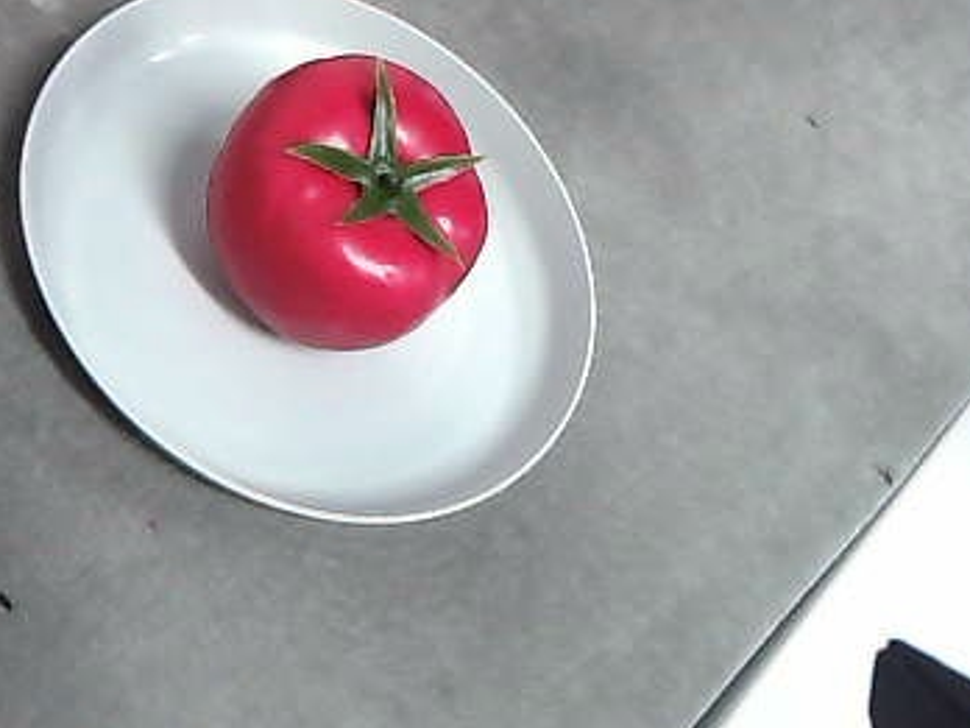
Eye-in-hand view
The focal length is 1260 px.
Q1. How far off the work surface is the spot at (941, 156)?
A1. Approximately 0.000 m.

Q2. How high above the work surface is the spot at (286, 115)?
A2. Approximately 0.058 m.

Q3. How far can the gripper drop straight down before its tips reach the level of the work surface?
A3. Approximately 0.211 m.

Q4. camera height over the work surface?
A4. Approximately 0.322 m.

